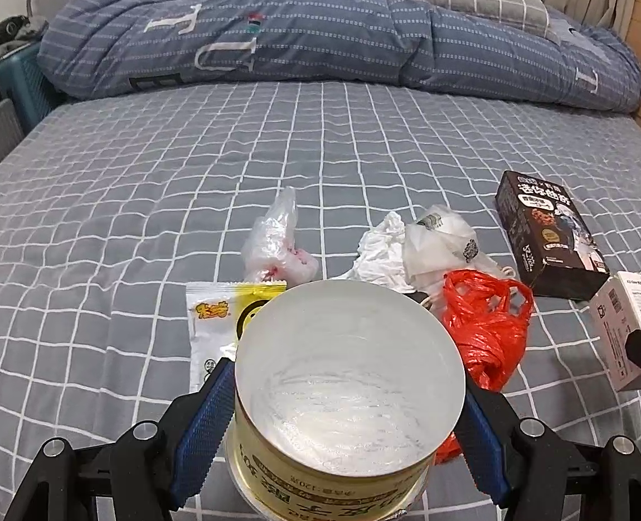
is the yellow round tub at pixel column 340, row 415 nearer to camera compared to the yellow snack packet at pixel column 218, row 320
Yes.
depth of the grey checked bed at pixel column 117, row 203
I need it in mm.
379 mm.
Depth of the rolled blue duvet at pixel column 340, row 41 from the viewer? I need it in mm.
625 mm.
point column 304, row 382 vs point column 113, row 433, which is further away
Point column 113, row 433.
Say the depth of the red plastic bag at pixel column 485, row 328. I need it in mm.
199 mm.
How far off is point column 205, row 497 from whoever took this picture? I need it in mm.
166 mm.
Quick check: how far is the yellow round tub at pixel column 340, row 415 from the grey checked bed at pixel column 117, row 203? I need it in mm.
419 mm.
